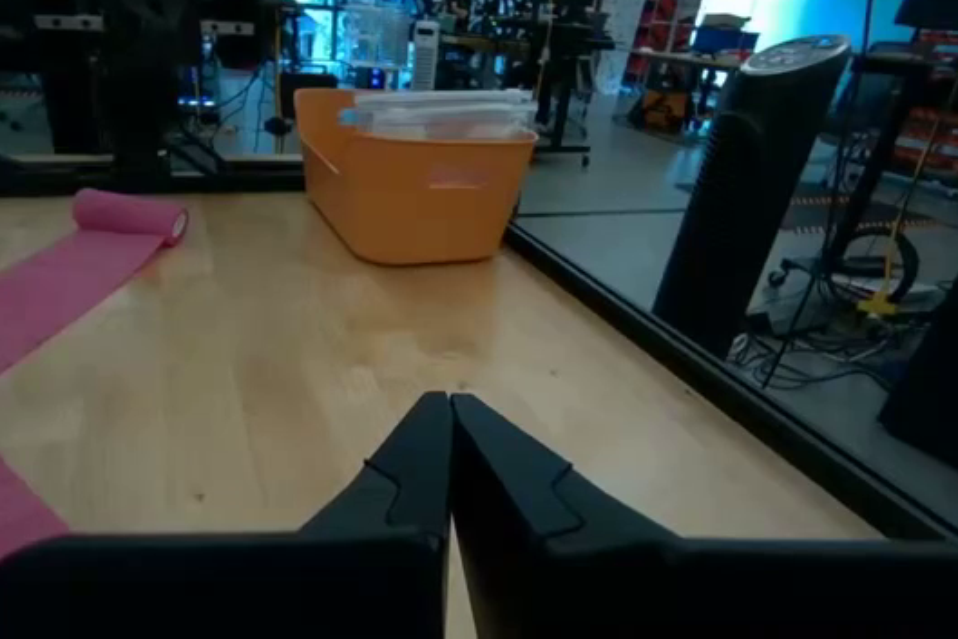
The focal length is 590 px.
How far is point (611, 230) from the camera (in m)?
3.23
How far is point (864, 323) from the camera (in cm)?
208.2
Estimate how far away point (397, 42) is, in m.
3.78
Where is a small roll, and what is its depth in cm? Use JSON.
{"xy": [107, 212], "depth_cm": 54.0}
